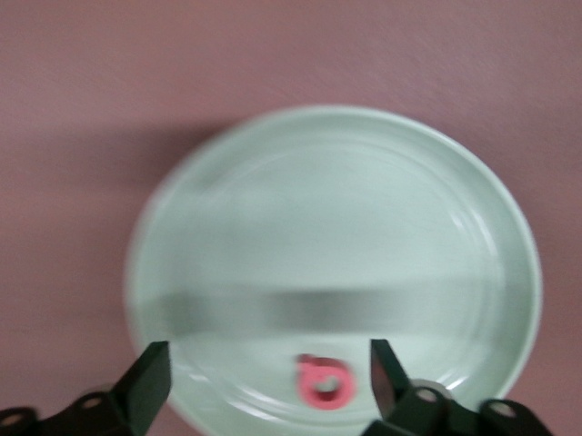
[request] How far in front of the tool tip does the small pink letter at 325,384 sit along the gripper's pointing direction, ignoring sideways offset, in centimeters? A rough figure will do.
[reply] 3
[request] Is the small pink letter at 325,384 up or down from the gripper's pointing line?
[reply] down
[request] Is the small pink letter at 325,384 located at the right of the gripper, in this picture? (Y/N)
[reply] Y
